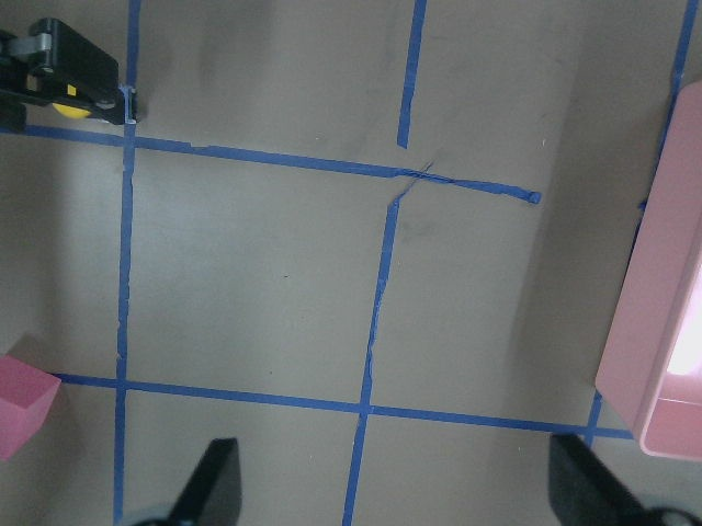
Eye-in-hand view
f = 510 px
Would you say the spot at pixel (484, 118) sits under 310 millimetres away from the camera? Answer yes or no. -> No.
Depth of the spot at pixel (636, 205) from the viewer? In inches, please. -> 18.7 inches.
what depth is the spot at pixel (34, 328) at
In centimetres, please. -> 48.7 centimetres.
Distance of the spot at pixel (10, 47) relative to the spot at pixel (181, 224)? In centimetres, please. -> 20.8 centimetres.
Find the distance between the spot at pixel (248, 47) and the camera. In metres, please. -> 0.439 metres.
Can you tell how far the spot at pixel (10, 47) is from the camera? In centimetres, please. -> 28.2 centimetres.
